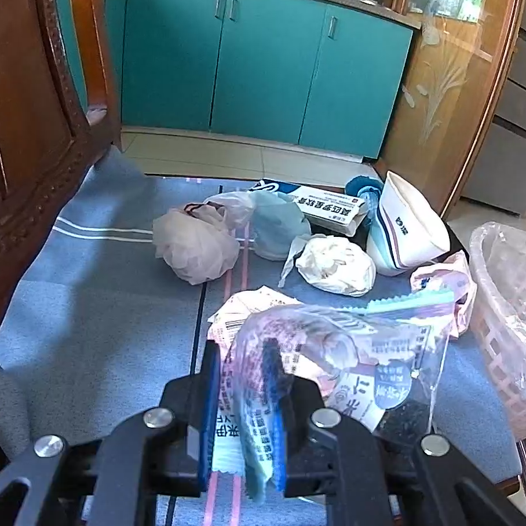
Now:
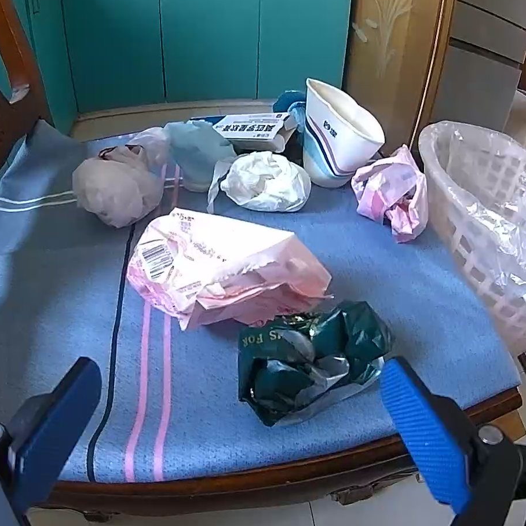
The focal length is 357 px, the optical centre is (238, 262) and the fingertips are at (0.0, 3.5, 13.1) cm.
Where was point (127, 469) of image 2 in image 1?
out of view
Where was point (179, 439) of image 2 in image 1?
[255, 502]
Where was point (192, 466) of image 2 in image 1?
out of view
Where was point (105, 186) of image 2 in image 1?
[192, 245]
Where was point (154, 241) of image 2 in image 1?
[239, 314]
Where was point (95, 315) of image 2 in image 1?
[168, 371]
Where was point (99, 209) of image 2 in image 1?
[181, 266]
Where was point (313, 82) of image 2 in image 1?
[393, 176]
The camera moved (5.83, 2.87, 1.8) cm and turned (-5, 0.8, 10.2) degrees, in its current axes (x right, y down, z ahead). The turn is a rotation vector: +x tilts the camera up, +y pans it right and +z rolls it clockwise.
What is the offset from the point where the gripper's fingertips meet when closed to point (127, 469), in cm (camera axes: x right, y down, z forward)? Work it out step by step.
Match in image 1: out of view, so can't triangulate
Estimated depth ≈ 14.7 cm
Right of the camera ≈ -5.5 cm
Down from the camera ≈ 10.1 cm
Offset = (right, down, depth) - fingertips = (-5.5, 10.1, 14.7) - (0.0, 3.5, 13.1) = (-5.5, 6.6, 1.6) cm
Between the fingers? no
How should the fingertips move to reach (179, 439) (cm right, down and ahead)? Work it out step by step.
Match in image 1: (255, 502)
Lens distortion: too large to triangulate
Estimated depth ≈ 16.2 cm
Right of the camera ≈ -3.0 cm
Down from the camera ≈ 8.9 cm
Offset = (right, down, depth) - fingertips = (-3.0, 8.9, 16.2) - (0.0, 3.5, 13.1) = (-3.0, 5.4, 3.1) cm
Between the fingers? no
